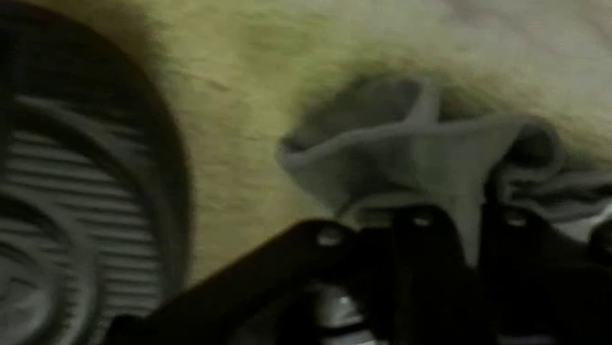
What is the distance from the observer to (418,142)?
0.443 feet

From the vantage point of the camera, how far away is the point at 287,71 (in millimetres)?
149

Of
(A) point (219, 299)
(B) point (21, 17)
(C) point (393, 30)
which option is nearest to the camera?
(A) point (219, 299)

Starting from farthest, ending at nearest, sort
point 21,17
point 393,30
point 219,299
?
point 393,30
point 21,17
point 219,299

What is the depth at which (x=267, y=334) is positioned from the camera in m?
0.105

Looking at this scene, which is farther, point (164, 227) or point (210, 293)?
point (164, 227)

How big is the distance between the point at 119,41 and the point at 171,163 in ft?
0.101

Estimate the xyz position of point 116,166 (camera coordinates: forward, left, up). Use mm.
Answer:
(131, 37, 1)

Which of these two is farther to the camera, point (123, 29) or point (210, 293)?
point (123, 29)

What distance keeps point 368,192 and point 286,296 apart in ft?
0.142

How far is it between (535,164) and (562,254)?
32 mm

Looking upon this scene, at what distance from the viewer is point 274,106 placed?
15.2 centimetres

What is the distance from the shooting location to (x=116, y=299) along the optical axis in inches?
5.36

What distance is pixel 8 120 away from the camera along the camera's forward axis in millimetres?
127

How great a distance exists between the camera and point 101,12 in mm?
144

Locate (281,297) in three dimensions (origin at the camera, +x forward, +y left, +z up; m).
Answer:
(0.105, 0.004, -0.019)

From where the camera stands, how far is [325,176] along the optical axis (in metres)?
0.142

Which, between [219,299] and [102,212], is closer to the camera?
[219,299]

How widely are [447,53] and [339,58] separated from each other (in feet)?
0.080

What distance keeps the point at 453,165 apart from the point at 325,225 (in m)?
0.031

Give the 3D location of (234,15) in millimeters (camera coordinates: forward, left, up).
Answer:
(145, 16, 34)

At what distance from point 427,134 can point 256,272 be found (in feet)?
0.152

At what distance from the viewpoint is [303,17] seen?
0.145 meters
